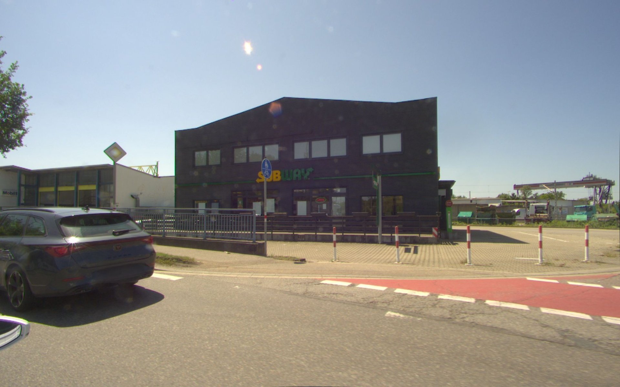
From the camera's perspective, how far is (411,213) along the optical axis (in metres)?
17.3

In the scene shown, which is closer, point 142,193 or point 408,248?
point 408,248

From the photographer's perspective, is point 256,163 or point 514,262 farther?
point 256,163

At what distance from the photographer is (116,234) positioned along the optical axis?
188 inches

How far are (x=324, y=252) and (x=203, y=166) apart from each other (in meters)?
13.7

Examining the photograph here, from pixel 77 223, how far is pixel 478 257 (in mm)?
10665

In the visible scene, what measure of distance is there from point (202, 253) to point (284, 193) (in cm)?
1053

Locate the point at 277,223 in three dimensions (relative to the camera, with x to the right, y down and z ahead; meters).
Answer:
(-1.75, 1.21, 16.93)

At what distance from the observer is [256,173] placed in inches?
823

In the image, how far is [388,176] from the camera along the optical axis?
17795 millimetres

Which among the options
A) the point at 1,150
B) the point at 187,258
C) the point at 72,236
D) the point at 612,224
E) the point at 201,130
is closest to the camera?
the point at 72,236

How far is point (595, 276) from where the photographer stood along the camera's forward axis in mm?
7121

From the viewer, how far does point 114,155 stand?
9.08 meters

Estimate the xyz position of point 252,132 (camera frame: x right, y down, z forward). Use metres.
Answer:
(-3.84, -4.30, 21.12)

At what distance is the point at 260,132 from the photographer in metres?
20.9

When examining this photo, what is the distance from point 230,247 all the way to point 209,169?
43.3ft

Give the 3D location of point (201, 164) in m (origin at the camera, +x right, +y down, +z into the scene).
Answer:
(-7.83, -2.37, 22.74)

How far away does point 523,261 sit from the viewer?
9.45 metres

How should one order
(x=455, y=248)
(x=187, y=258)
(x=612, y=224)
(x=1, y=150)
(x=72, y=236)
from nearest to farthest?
(x=72, y=236) → (x=187, y=258) → (x=455, y=248) → (x=1, y=150) → (x=612, y=224)

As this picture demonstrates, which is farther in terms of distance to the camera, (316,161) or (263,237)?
(316,161)

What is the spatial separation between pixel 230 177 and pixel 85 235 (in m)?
17.4

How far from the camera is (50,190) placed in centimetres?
3762

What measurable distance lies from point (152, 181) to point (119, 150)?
29.0 m
